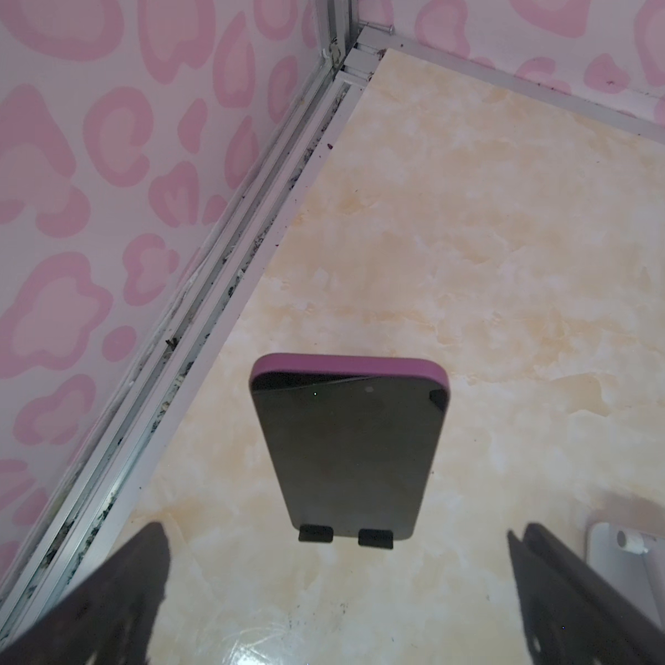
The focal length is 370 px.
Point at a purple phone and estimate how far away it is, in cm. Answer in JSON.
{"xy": [352, 414], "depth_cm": 13.8}
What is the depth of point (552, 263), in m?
0.301
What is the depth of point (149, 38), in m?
0.242
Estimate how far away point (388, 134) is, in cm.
34.2
